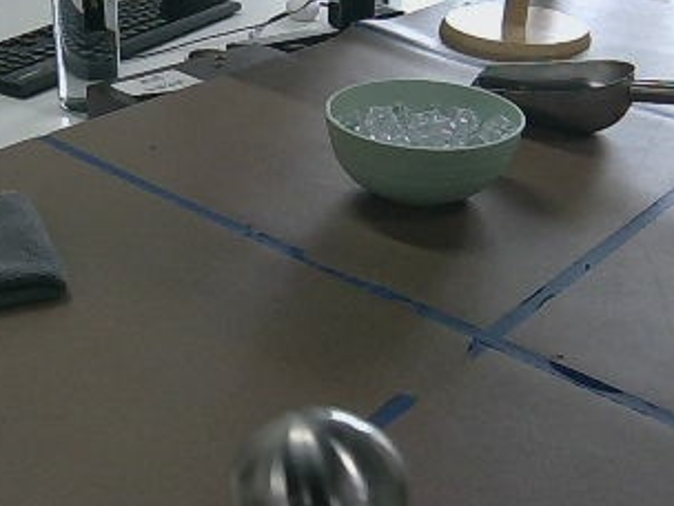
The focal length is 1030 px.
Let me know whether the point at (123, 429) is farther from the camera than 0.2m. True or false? True
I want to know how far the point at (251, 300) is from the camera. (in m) 0.587
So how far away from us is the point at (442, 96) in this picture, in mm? 761
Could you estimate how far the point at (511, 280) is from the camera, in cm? 62.6
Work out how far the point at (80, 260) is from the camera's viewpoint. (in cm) 61.5
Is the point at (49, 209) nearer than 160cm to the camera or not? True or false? True
